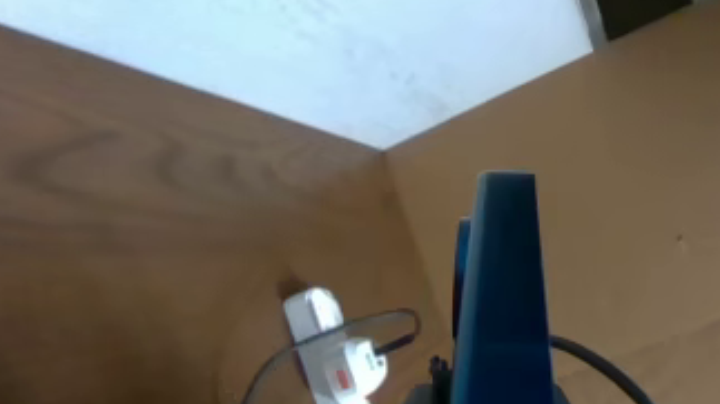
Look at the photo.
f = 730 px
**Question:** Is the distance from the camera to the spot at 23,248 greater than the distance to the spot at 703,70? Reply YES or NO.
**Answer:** NO

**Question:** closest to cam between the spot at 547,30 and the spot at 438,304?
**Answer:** the spot at 547,30

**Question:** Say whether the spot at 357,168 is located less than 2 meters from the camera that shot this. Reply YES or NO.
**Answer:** YES

